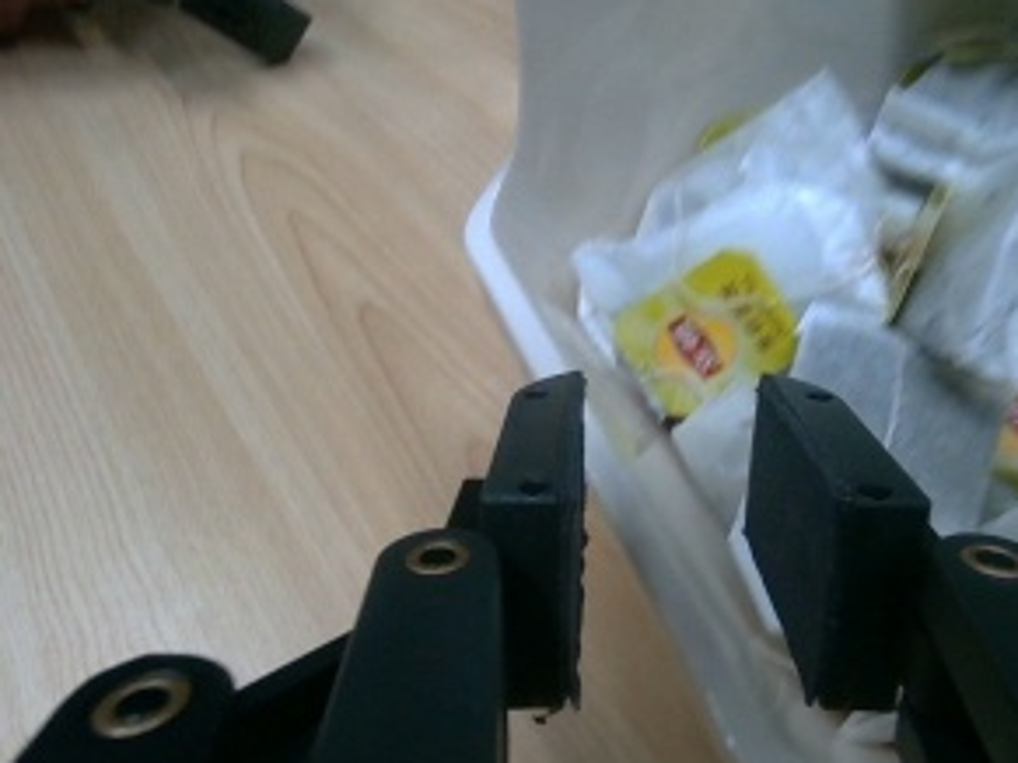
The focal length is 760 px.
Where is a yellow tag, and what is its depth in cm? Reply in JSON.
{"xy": [704, 337], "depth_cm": 14.3}
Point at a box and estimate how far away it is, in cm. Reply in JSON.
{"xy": [648, 57], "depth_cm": 15.9}
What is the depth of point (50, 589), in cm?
16.8
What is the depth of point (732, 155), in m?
0.16
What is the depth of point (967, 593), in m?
0.06
